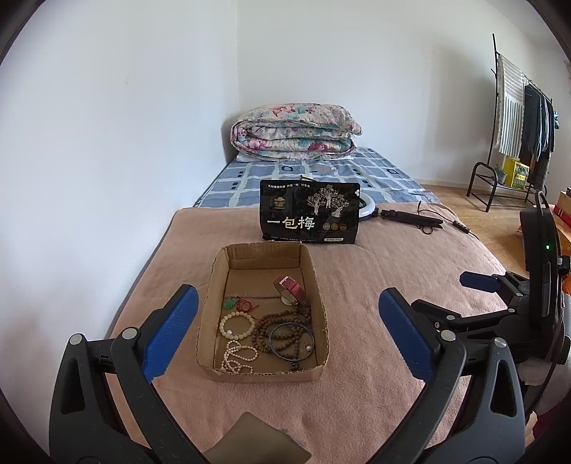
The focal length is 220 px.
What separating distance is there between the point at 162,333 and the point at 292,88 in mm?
1722

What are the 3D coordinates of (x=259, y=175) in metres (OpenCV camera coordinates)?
(-0.122, -0.231, 1.008)

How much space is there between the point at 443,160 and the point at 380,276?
1.964 m

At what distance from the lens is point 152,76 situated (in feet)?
1.360

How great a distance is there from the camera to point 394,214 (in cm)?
61.4

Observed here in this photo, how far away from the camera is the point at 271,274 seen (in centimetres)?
44.2

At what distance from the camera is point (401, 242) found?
530 millimetres

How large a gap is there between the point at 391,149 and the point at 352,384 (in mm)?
1854

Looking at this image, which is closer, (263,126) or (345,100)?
(263,126)

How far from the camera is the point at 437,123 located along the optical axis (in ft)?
4.906

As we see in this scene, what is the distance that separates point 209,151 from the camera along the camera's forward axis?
94.5cm

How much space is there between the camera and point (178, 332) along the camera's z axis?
85 mm

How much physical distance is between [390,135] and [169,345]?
1.957 m

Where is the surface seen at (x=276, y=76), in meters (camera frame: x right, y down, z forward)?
(-0.068, -1.104, 1.372)

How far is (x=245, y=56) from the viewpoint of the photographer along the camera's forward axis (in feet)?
4.171

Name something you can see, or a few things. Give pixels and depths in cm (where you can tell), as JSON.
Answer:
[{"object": "folded floral quilt", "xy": [294, 130], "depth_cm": 115.2}, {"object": "white bead bracelet", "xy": [237, 323]}, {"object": "pearl strand", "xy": [239, 354]}, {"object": "clothes rack", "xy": [495, 98]}, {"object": "red cord", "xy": [245, 306]}, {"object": "dark bangle", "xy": [292, 339]}]

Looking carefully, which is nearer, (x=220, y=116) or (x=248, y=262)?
(x=248, y=262)

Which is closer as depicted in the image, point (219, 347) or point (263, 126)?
point (219, 347)
